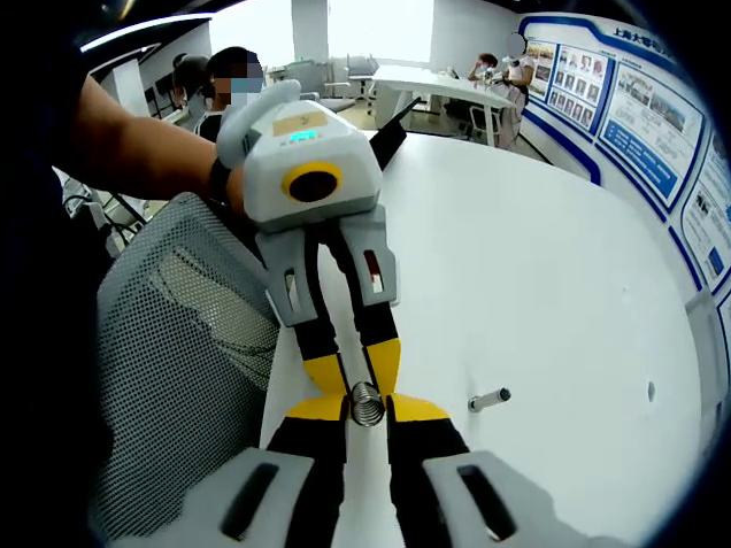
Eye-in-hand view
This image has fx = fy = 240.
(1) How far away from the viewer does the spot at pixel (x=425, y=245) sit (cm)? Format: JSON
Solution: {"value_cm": 31.1}
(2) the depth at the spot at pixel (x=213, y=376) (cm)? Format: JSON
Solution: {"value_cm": 17.9}
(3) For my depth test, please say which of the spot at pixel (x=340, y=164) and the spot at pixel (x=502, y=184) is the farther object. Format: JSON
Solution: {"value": "spot at pixel (x=502, y=184)"}
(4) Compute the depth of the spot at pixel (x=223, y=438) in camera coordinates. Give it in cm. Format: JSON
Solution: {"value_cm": 16.4}
